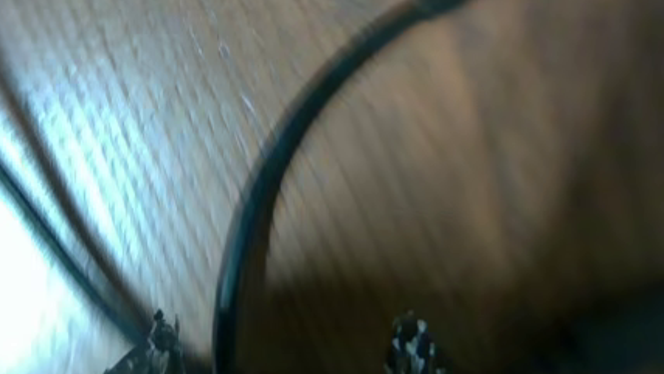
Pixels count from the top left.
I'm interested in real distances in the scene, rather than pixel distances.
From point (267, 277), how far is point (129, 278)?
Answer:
Roughly 3.0 cm
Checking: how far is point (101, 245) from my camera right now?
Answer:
Roughly 10.5 cm
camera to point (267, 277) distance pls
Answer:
Roughly 10.8 cm
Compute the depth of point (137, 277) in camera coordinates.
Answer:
Roughly 10.6 cm
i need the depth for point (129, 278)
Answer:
Roughly 10.6 cm
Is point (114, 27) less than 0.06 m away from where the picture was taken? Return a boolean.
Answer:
False
